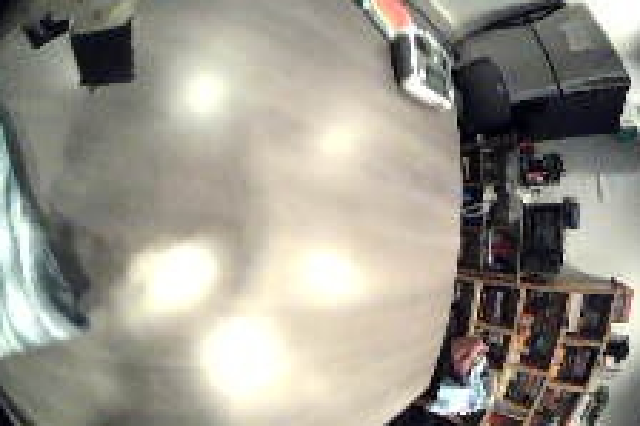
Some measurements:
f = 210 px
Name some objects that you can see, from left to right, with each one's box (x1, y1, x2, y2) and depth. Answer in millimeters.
white electronic device: [391, 26, 454, 109], 347 mm
black office chair: [454, 57, 511, 140], 1025 mm

